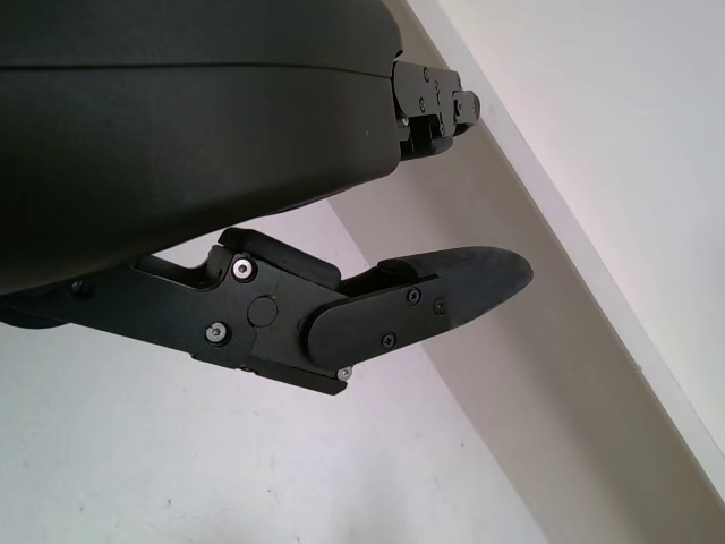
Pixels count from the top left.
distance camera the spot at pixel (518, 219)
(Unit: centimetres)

76.1 centimeters from the camera.

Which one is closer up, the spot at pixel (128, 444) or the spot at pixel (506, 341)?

The closer one is the spot at pixel (128, 444).

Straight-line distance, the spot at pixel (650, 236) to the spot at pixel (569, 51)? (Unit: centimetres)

It's about 32.3 centimeters.

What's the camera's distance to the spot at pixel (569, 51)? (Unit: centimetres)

It's about 69.1 centimeters away.

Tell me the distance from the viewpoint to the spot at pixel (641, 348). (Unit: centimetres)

It's 75.3 centimeters away.

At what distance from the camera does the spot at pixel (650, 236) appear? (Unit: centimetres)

71.6 centimeters or so.

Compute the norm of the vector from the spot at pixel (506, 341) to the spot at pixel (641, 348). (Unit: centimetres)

~22.7 centimeters

